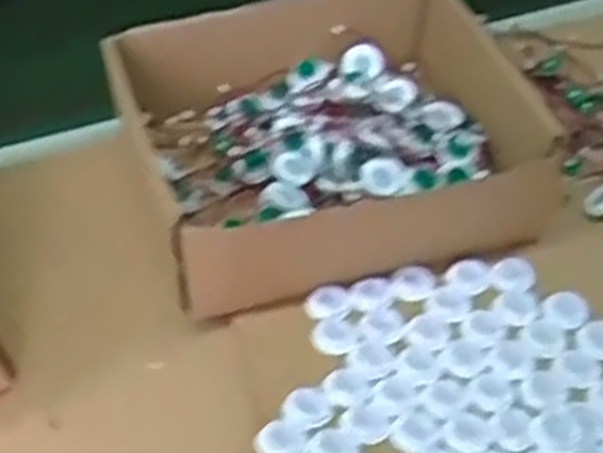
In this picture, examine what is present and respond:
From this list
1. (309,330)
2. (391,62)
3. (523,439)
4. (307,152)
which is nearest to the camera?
(523,439)

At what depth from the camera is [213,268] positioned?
50.7 centimetres

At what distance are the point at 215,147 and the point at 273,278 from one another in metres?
0.122

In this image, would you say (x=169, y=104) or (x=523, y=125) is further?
(x=169, y=104)

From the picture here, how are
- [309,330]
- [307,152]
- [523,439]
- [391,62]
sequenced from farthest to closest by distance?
[391,62]
[307,152]
[309,330]
[523,439]

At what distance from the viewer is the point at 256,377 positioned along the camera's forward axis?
49.5 centimetres

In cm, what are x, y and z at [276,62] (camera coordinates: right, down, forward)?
(-1.6, -10.2, 63.6)

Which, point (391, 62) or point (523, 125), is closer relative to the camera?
point (523, 125)

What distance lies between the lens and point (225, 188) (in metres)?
0.587

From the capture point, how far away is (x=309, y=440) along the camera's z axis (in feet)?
1.489

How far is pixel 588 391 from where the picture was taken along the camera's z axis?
48.2cm

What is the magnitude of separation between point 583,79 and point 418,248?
19.3cm

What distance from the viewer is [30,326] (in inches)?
21.13

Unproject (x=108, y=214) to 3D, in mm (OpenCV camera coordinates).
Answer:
(-107, -7, 563)

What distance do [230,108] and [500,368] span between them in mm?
237

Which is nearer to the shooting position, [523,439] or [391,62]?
[523,439]

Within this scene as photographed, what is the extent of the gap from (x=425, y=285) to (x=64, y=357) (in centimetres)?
19.3

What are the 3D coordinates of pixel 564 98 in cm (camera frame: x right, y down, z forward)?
(16.7, -8.2, 64.8)

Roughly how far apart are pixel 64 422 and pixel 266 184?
0.174m

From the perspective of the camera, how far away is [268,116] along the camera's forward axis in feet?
1.980

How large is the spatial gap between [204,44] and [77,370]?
8.44 inches

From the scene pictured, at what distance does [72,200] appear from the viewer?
56.8 cm

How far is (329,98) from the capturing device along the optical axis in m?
0.620
